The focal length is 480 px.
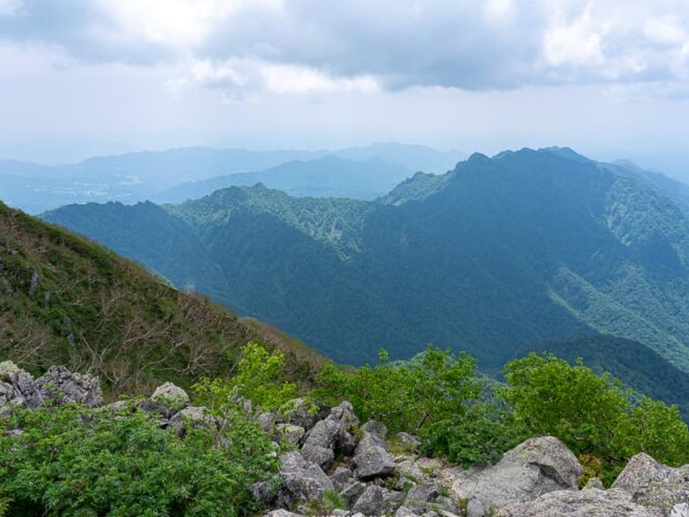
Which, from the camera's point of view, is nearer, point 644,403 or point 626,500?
point 626,500

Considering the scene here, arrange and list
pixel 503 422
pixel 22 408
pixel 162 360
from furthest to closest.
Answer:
pixel 162 360, pixel 503 422, pixel 22 408

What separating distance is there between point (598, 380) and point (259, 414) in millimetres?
13893

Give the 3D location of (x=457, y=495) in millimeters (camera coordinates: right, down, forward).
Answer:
(3603, 7530, 15118)

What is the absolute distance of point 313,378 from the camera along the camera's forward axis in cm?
4851

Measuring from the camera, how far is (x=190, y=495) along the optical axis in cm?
1022

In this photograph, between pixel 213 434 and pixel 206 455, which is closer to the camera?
pixel 206 455

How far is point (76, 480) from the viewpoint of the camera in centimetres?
972

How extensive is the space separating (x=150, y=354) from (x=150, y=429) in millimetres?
35975

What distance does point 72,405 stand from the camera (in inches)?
514

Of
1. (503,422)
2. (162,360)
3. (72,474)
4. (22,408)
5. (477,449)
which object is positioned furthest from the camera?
(162,360)

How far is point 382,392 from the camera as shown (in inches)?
965

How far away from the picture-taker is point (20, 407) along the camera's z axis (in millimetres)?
13215

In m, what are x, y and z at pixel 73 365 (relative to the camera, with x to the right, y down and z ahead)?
(-19.34, 7.66, 34.32)

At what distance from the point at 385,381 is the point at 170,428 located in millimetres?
12959

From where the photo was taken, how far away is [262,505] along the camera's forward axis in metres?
12.4

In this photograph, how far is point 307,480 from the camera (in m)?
13.6

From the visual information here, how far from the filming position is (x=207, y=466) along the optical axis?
10961mm

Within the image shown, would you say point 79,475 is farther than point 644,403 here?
No

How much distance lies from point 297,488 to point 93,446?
17.8ft

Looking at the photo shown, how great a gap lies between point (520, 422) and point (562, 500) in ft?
28.8

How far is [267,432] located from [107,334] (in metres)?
34.3

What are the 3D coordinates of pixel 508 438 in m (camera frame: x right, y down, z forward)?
(6.37, 7.03, 18.50)
